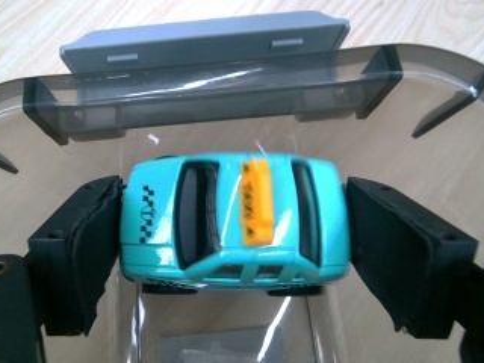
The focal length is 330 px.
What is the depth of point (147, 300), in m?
0.196
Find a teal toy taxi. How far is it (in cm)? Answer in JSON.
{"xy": [233, 223], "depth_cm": 8.1}
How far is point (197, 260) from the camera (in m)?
0.081
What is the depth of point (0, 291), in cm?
6.0
